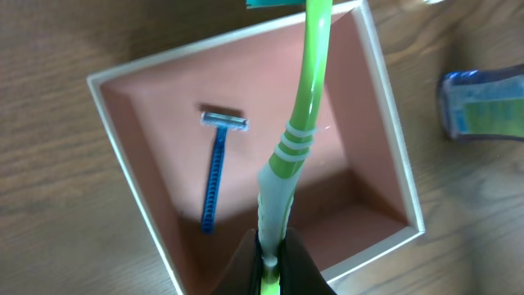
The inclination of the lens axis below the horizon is 76 deg.
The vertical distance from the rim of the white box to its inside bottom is 0.088 m.
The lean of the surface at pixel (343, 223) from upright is 0 deg.
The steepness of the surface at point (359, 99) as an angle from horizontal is 89 deg.
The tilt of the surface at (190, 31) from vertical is 90 deg.
